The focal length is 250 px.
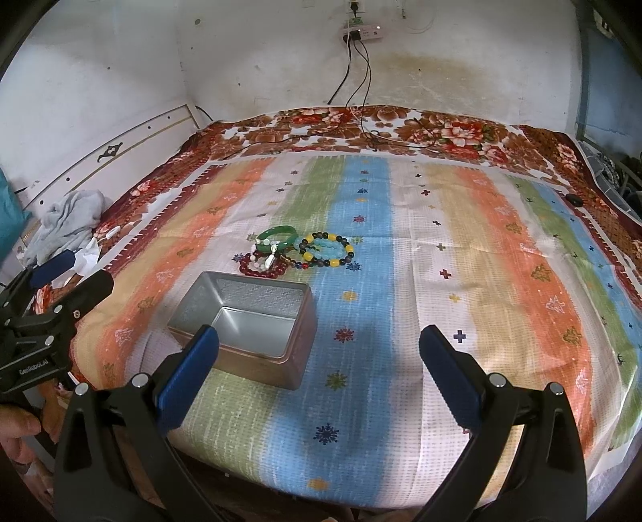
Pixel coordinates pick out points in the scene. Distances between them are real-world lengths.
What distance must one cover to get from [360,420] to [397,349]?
89mm

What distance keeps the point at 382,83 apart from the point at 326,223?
871mm

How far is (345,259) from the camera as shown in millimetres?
372

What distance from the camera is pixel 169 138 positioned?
96.2 centimetres

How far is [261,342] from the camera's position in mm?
277

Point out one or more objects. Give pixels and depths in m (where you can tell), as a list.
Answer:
- tin [249, 325]: 0.296 m
- bed [441, 240]: 0.384 m
- bracelets [297, 250]

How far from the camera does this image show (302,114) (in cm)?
101.0

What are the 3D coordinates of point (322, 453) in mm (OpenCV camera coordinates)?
(1, 178, 176)

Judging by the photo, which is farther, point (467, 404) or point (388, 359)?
point (388, 359)

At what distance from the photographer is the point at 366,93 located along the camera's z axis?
0.919 m

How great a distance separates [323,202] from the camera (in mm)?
495

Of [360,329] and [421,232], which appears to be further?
[421,232]

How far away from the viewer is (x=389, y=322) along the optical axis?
281mm

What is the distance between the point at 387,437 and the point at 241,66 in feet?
4.724

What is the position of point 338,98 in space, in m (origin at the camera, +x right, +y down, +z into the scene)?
(0.080, -0.749, 0.971)

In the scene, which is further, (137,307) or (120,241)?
(120,241)

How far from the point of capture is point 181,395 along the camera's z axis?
0.220 feet

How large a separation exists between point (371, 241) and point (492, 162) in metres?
0.650
